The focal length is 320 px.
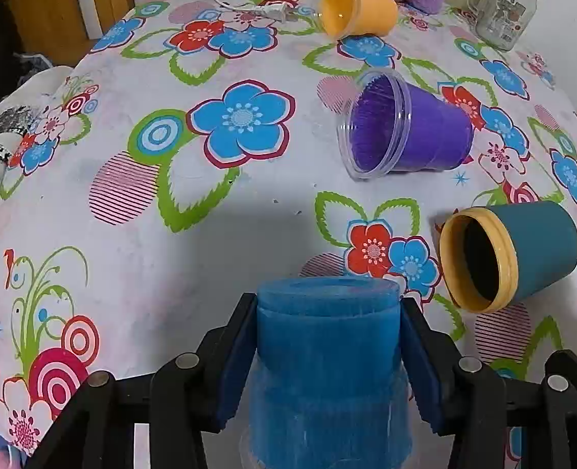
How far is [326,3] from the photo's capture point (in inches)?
11.37

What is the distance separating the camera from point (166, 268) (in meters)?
0.182

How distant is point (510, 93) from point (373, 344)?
403 millimetres

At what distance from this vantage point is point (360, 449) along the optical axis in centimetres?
8.0

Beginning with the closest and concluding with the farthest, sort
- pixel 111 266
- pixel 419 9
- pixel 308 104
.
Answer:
pixel 111 266, pixel 308 104, pixel 419 9

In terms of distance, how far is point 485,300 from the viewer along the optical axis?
0.174 meters

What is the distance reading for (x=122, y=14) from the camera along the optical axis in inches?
19.15

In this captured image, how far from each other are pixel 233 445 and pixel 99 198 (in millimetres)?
181

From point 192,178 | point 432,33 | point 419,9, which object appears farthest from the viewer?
point 419,9

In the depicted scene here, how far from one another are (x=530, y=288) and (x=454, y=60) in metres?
0.314

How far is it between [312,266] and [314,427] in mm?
115

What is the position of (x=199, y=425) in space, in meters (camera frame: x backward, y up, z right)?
(-0.064, -0.046, -0.023)

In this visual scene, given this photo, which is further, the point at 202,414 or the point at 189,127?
the point at 189,127

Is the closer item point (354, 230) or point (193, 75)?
point (354, 230)

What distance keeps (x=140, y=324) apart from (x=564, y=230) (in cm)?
28.4

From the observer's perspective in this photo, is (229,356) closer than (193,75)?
Yes

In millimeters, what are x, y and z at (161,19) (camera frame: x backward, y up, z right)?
(-300, 261, -168)

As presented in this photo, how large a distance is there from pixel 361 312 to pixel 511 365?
17.2 cm

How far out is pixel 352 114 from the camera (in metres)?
0.227

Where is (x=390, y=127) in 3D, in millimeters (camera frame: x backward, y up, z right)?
(-212, 78, 73)

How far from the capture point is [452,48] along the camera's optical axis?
0.332 m

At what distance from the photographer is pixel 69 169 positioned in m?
0.204

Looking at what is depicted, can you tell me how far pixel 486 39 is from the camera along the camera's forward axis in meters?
0.360
